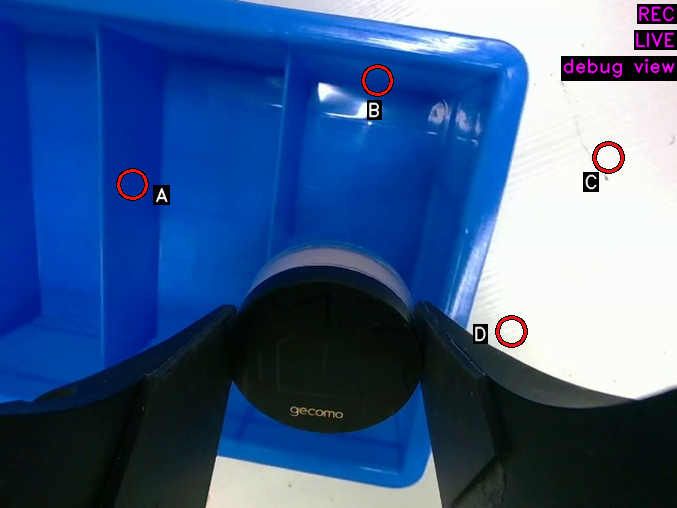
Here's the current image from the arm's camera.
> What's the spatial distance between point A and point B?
My estimate is 13.7 cm.
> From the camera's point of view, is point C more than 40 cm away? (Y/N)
N
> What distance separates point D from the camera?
Around 26.4 cm.
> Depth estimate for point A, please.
About 21.7 cm from the camera.
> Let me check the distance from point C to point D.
Somewhere around 11.6 cm.
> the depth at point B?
Roughly 21.1 cm.
